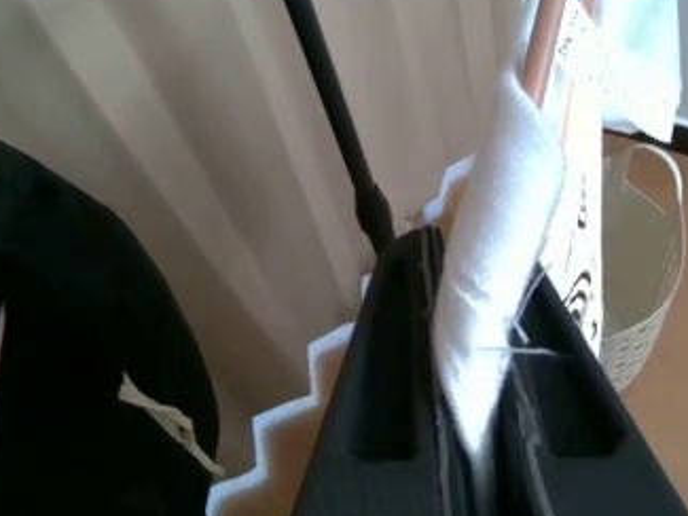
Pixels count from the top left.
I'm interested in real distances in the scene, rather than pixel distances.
- The point at [119, 199] is how far from the point at [259, 330]?
- 41.2 centimetres
- Please give distance of the point at [221, 41] from the point at [250, 172].
- 20.9 centimetres
- Depth reading at the point at [250, 172]?
- 104.3 centimetres
- Would you say the point at [119, 199] or the point at [259, 330] is farther from the camera?
- the point at [259, 330]
- Where along the depth axis is the point at [221, 41], counting from the camera?
- 89.3 centimetres
- Camera-to-point at [348, 227] range?
- 129.2 centimetres
- Range to the point at [272, 318]?
- 123.9 centimetres
